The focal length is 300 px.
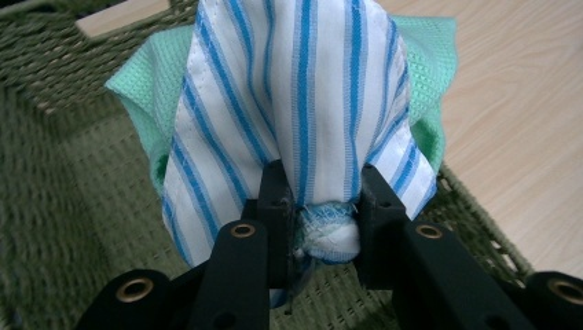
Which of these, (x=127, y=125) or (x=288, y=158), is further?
(x=127, y=125)

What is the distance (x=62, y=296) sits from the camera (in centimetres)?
20.0

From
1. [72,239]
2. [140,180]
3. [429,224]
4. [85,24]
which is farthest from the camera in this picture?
[85,24]

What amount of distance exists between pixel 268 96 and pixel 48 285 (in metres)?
0.21

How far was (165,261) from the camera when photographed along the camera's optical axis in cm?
27.2

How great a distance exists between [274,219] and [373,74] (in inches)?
1.92

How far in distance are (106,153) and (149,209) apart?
0.08 m

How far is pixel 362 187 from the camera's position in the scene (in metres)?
0.09

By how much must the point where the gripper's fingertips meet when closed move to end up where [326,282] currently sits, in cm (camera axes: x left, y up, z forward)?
(-2.2, -10.0, 15.9)

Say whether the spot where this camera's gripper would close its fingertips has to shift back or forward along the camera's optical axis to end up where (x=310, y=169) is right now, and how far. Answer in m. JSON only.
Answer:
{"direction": "back", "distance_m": 0.029}

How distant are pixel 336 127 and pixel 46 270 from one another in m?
0.23

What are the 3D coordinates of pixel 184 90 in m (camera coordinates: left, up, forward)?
(0.037, 0.026, 0.104)

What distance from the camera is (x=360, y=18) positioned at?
8.2 centimetres

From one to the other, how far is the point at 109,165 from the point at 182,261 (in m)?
0.13

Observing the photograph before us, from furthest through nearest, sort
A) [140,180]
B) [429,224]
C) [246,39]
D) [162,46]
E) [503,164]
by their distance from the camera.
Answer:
[503,164], [140,180], [162,46], [246,39], [429,224]

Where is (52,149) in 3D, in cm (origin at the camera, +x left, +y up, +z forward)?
(23.2, 1.6, 28.8)

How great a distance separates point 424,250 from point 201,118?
81 mm

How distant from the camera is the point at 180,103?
0.10 metres

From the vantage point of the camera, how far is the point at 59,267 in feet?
0.69

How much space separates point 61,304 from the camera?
0.638 ft

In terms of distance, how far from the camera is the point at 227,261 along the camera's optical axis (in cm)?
6.1

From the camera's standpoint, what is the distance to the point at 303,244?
87 mm

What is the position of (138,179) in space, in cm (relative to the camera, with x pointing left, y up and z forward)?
(15.4, -1.4, 29.8)

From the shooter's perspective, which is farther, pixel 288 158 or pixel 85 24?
pixel 85 24

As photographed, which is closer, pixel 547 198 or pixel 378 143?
pixel 378 143

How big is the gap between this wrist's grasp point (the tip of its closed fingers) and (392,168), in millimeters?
28

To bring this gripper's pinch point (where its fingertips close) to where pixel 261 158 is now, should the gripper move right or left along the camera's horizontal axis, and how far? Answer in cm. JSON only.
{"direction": "left", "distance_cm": 2.0}
